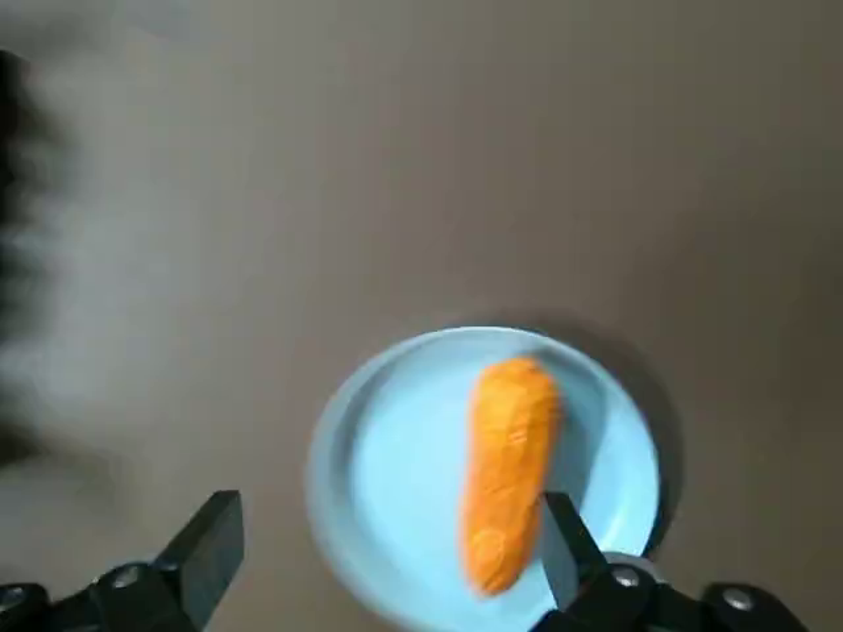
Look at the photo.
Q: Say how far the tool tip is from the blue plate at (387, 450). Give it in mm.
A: 138 mm
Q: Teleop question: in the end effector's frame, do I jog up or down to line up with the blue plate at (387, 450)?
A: down
